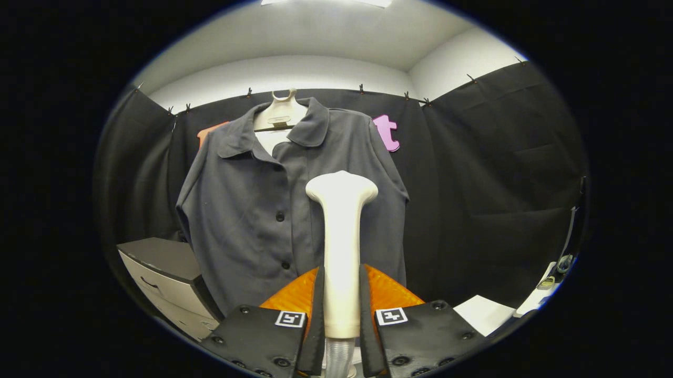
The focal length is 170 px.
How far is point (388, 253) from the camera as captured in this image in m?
0.278

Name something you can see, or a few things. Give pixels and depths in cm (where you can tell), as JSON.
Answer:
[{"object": "white hanger", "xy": [280, 113]}, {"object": "dark grey buttoned shirt", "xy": [252, 210], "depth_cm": 27.9}, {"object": "white garment steamer", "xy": [342, 231]}, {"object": "ribbed hose", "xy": [339, 357]}]

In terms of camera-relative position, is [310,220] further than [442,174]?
No

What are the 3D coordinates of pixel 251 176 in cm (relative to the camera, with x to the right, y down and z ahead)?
(-16.6, -4.2, 28.9)

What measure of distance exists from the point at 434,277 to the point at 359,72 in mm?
2302

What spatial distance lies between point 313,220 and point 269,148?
17.8 cm

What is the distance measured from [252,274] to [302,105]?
1.459ft

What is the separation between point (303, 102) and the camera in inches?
14.53

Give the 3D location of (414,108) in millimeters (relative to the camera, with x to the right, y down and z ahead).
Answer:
(618, -843, 1183)

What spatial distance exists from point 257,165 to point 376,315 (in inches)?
12.44

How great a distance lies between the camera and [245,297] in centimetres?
23.5

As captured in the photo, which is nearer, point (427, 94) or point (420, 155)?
point (420, 155)

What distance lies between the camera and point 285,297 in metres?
0.084

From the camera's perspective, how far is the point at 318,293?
92 mm

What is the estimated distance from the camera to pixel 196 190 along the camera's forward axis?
9.79 inches

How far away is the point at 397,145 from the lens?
1048 millimetres

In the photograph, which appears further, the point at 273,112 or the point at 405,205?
the point at 273,112

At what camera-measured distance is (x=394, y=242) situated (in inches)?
10.95
